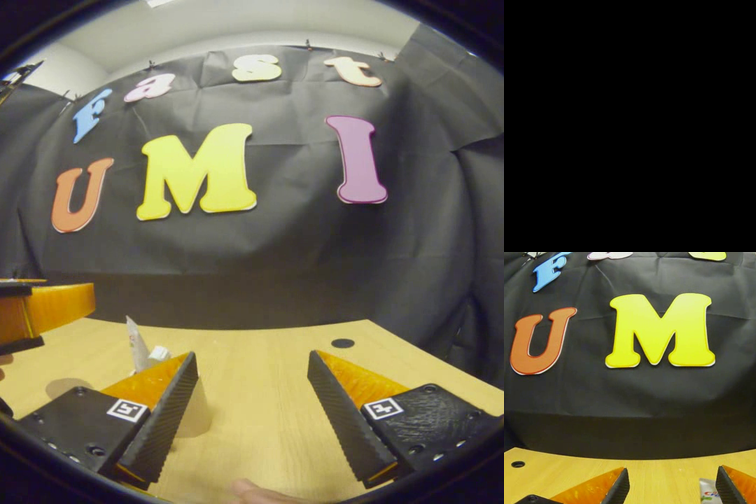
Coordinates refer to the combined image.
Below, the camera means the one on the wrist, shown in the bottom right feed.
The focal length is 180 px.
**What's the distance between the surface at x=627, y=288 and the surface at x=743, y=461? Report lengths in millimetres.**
803 mm

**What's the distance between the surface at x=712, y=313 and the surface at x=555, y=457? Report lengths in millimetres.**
805 mm

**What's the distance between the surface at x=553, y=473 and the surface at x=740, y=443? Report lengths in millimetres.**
641 mm

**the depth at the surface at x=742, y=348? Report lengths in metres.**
0.504 m

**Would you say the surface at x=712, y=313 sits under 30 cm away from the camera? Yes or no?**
No

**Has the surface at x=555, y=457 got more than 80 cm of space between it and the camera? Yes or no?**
No

